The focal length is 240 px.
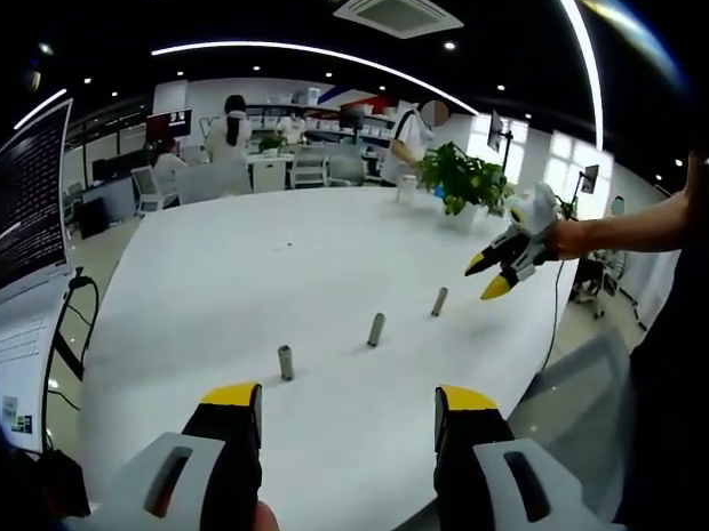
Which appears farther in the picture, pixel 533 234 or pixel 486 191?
pixel 486 191

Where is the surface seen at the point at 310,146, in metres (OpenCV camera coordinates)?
(-0.558, -1.528, 2.806)

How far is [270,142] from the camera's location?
3.15m

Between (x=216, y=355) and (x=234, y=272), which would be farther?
(x=234, y=272)

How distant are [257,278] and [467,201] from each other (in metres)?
0.76

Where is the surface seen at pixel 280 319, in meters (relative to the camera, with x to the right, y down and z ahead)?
(-0.118, 0.085, 0.368)

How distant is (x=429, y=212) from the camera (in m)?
1.06

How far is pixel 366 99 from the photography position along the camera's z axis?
5.32 meters

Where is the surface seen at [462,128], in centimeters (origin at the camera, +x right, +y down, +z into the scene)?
(284.0, -366.3, 520.7)

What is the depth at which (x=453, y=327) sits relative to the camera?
1.300 feet

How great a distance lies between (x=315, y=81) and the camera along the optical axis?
4.65 metres

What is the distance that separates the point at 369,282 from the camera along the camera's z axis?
1.623ft

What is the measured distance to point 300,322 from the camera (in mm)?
369

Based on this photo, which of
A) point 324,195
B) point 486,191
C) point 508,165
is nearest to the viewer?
point 486,191

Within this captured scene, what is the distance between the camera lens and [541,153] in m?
3.82

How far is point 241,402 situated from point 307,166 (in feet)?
10.39

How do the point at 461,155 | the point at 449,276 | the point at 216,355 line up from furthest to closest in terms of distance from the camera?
the point at 461,155 > the point at 449,276 > the point at 216,355

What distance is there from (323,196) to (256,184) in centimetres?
205.7

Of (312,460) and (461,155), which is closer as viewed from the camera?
(312,460)

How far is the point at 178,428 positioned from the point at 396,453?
25.0 cm

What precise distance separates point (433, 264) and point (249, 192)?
3.765 ft

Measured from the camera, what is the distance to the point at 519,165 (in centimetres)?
434.2

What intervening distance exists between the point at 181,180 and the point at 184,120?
2.26 m
